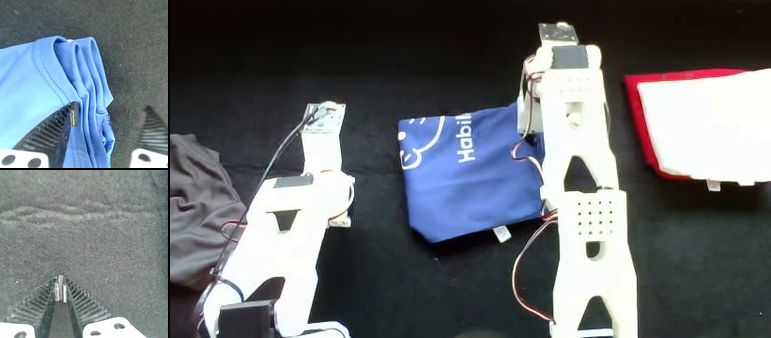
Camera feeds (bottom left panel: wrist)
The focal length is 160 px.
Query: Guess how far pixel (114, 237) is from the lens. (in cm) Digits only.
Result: 15.6
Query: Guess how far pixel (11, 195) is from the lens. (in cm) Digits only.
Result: 13.3
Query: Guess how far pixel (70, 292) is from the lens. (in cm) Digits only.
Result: 11.1
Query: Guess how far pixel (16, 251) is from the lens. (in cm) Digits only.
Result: 14.4
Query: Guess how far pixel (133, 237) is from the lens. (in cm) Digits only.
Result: 15.8
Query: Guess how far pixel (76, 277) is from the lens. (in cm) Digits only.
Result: 15.9
